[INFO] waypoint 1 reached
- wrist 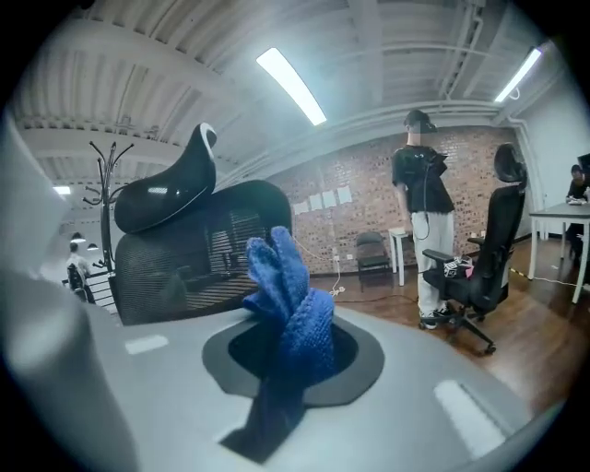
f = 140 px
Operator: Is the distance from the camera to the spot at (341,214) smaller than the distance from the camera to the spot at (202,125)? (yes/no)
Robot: No.
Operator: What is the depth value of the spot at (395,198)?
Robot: 1.92 m.
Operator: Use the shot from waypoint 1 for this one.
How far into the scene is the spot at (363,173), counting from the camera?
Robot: 2.11 m.
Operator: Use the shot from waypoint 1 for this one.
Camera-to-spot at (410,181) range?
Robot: 0.86 m.
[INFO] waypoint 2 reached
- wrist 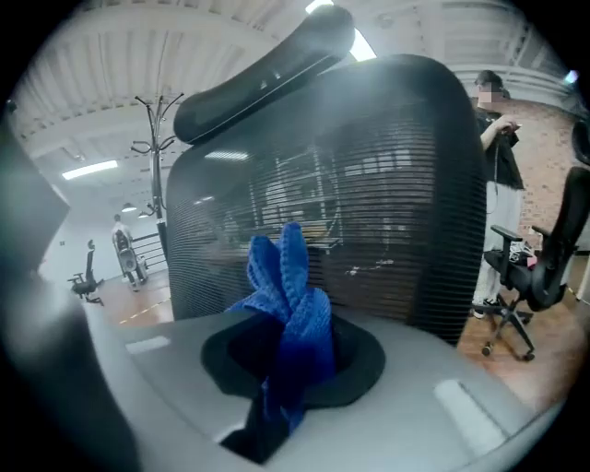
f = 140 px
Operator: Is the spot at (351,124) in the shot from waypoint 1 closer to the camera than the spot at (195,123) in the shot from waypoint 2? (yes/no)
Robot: No.
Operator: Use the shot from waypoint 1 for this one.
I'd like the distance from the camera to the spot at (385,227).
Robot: 2.05 m.
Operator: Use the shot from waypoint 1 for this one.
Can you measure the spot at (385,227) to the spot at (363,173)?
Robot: 0.97 m.
